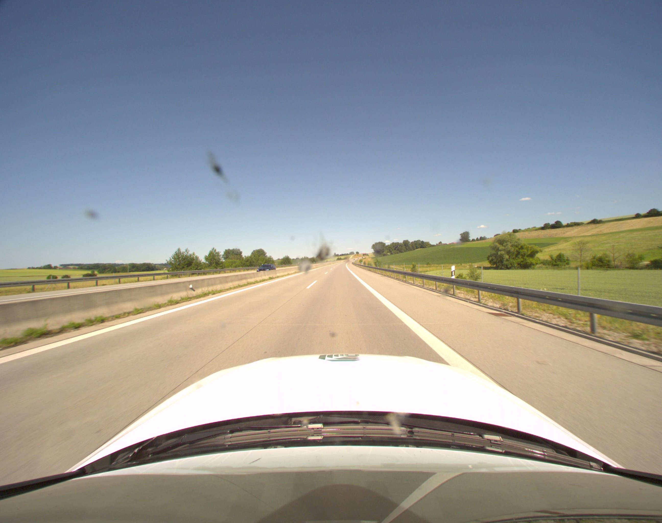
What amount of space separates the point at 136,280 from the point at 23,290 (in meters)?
8.37

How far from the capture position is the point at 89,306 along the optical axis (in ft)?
21.8

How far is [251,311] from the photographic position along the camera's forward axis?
7804mm

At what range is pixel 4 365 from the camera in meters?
3.83

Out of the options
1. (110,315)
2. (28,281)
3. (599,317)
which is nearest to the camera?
(599,317)

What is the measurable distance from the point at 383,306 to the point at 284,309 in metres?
3.29

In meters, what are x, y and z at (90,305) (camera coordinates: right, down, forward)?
(-6.58, 1.20, 6.64)

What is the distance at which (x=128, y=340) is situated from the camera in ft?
16.3

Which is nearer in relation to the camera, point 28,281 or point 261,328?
point 261,328

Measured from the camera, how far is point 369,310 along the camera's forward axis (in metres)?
7.78

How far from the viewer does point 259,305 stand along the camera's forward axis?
8.79 metres

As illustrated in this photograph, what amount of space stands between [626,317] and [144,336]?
9031mm

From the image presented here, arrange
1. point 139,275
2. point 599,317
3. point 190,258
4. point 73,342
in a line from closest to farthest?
1. point 73,342
2. point 599,317
3. point 139,275
4. point 190,258

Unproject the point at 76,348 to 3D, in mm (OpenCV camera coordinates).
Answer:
(-4694, 1590, 4492)

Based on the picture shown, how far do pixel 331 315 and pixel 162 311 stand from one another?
5.44 meters

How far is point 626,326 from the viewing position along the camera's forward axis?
5319 millimetres

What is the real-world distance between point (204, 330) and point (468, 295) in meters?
10.2

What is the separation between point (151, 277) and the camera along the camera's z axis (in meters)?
26.7

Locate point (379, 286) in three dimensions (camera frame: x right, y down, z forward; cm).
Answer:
(269, 160, 1529)

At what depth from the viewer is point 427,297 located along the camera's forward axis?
10.2m

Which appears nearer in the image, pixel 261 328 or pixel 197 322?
pixel 261 328

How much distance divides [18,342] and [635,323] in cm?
1192

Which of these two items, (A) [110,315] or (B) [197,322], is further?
(A) [110,315]
